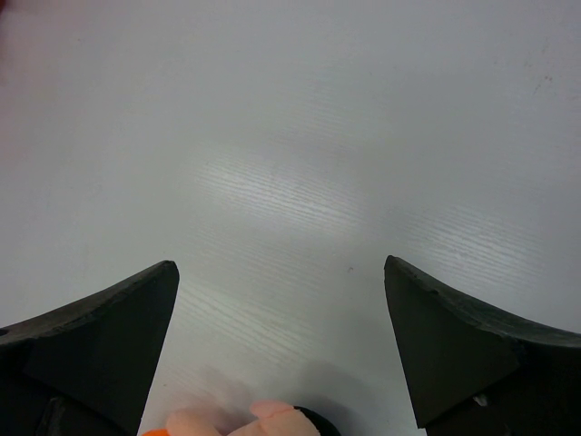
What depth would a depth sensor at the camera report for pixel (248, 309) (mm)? 309
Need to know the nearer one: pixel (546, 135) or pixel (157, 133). pixel (546, 135)
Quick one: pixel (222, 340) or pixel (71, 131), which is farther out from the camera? pixel (71, 131)
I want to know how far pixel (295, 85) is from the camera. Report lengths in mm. 318
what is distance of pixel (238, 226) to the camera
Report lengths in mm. 322
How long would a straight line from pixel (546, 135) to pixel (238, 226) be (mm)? 247
